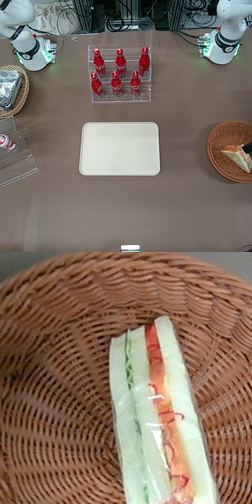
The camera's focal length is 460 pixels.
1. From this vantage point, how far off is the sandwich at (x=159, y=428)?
268 millimeters
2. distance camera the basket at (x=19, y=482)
385 millimeters
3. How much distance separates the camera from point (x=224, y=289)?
296 millimeters
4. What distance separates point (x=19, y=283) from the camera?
320 millimeters
